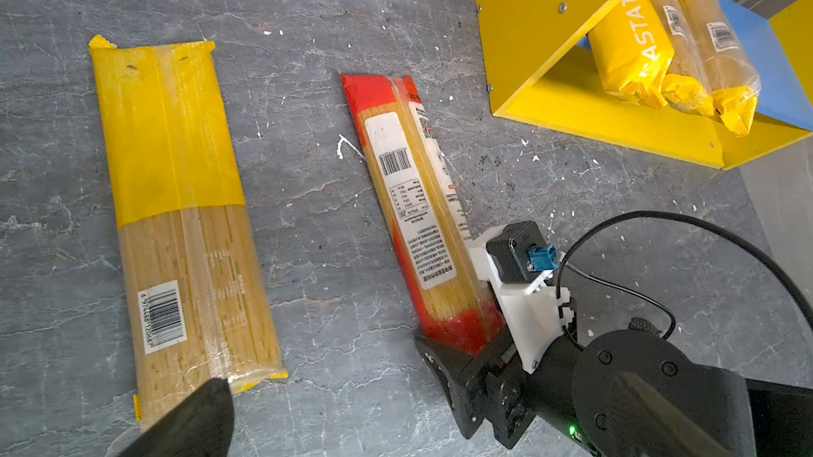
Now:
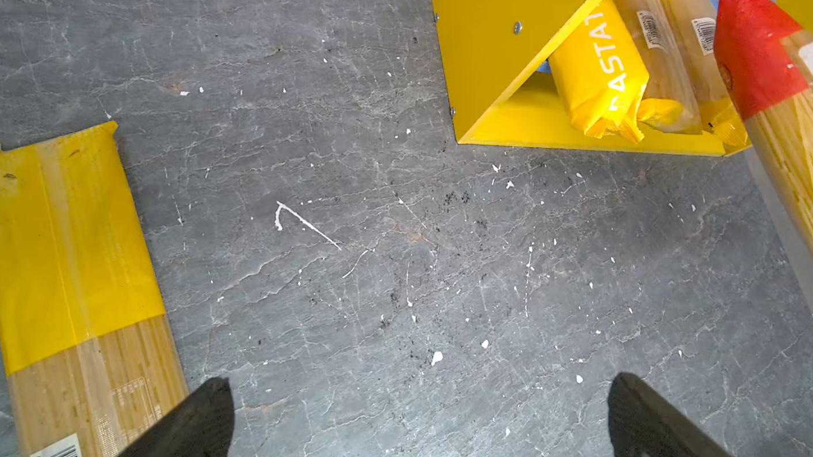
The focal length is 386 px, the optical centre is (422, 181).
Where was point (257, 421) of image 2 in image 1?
[315, 312]
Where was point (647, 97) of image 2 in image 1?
[670, 72]
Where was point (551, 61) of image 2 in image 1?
[590, 35]
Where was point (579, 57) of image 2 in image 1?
[616, 31]
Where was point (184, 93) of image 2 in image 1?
[267, 33]
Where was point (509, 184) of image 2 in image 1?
[535, 158]
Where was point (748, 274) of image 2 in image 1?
[742, 274]
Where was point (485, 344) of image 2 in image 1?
hidden
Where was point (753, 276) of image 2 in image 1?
[746, 277]
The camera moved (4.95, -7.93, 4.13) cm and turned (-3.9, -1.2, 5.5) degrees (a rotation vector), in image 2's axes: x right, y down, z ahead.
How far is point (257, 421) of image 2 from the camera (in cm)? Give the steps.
Match in image 1: (315, 312)
Lens distortion: small, but non-square pixels can throw off triangulation
Depth ≈ 28.6 cm
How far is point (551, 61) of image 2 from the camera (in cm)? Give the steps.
Match in image 1: (590, 35)
Lens distortion: small, but non-square pixels can throw off triangulation
Depth ≈ 31.9 cm
